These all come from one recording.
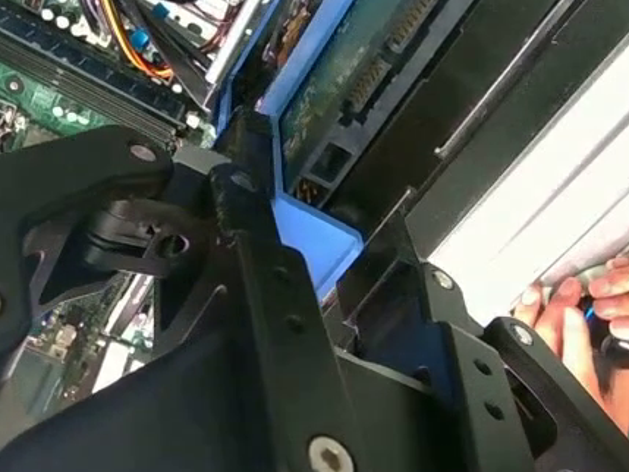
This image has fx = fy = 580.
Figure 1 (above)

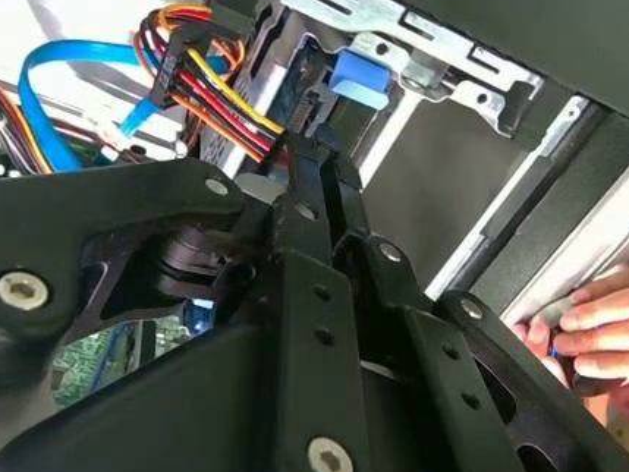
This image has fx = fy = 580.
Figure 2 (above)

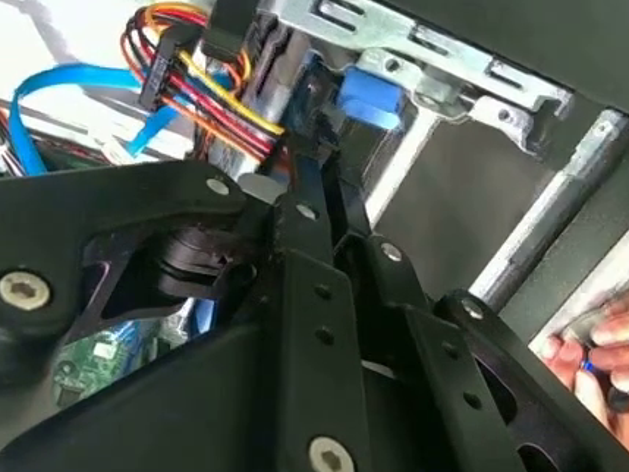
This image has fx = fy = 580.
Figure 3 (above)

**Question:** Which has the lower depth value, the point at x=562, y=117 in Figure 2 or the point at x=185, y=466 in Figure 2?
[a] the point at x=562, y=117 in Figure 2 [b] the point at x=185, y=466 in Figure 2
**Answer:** b

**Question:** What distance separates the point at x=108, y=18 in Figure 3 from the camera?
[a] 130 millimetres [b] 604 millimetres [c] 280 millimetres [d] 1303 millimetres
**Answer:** c

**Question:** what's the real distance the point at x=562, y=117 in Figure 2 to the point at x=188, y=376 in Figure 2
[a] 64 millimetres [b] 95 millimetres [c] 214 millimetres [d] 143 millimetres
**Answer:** d

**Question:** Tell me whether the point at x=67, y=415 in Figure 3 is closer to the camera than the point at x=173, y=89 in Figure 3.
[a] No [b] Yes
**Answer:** b

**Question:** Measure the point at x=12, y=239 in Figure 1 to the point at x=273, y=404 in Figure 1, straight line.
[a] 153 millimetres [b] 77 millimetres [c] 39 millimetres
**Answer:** c

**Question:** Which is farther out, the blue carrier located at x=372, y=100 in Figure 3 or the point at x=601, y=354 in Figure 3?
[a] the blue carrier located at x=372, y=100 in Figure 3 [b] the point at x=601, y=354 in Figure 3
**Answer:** b

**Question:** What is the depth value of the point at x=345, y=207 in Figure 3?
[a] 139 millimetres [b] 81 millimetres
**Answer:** a

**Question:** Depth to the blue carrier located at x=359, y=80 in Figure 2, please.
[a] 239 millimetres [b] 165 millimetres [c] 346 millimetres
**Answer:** b

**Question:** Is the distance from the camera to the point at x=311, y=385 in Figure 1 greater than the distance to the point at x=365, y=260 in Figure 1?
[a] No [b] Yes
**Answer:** a

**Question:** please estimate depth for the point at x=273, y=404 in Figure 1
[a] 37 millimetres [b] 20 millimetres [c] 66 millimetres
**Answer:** c

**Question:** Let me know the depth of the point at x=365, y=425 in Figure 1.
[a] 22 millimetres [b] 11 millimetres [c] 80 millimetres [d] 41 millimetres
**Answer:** c

